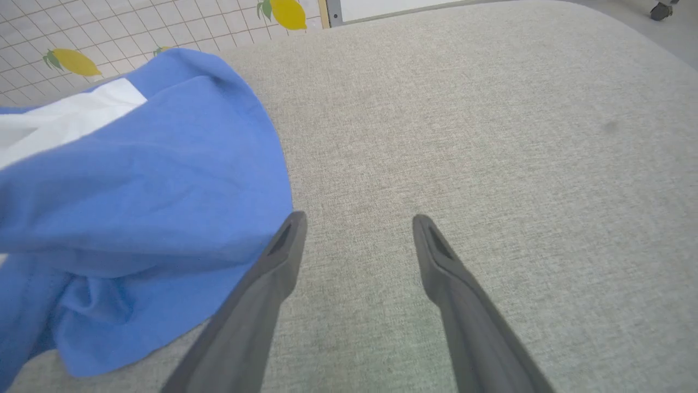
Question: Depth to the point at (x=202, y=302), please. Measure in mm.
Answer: 129

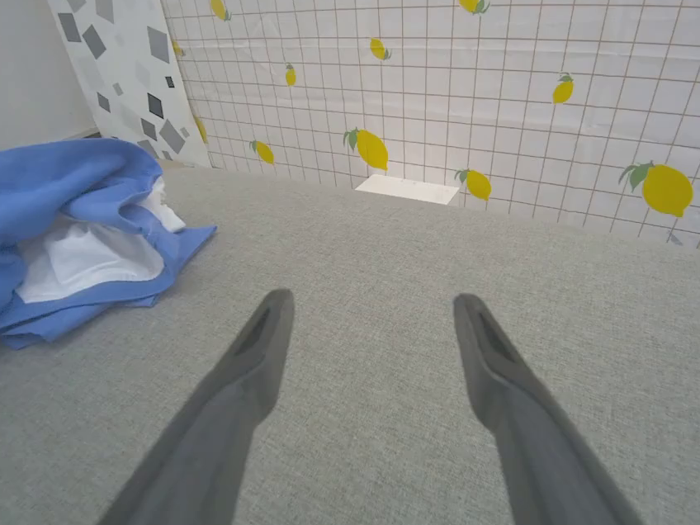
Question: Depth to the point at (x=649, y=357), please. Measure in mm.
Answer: 211

